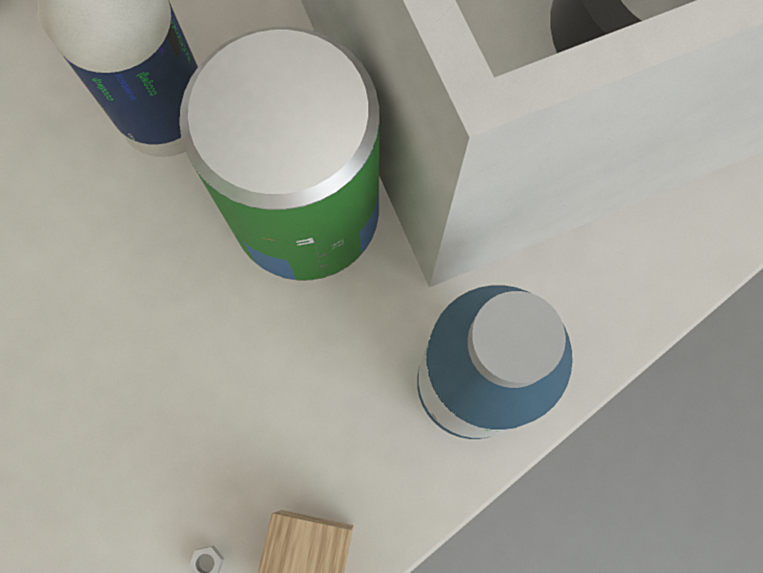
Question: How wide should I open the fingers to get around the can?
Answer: 0.071 m

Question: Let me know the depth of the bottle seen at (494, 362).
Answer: 0.239 m

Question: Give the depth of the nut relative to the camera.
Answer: 0.335 m

